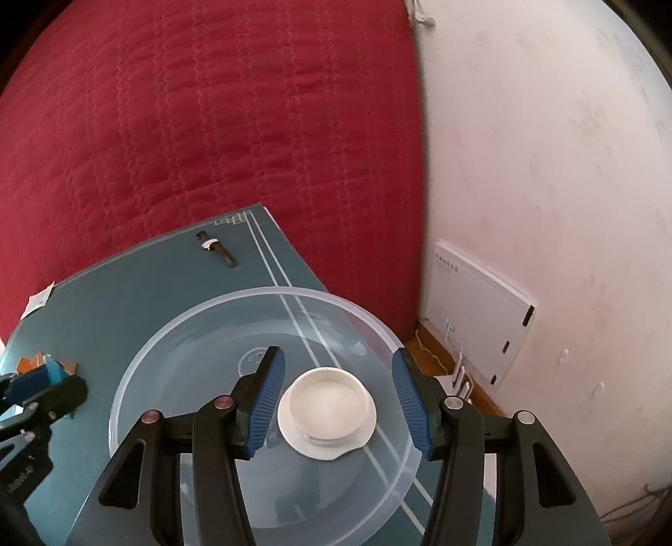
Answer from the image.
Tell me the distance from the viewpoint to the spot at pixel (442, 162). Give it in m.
0.666 metres.
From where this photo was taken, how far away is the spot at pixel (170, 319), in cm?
Depth: 26.1 centimetres.
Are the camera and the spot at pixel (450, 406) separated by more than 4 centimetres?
yes
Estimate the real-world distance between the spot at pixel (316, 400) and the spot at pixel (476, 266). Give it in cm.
About 67.7 centimetres, straight-line.
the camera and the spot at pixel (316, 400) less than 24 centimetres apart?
yes
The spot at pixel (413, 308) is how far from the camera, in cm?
101.2 centimetres from the camera.
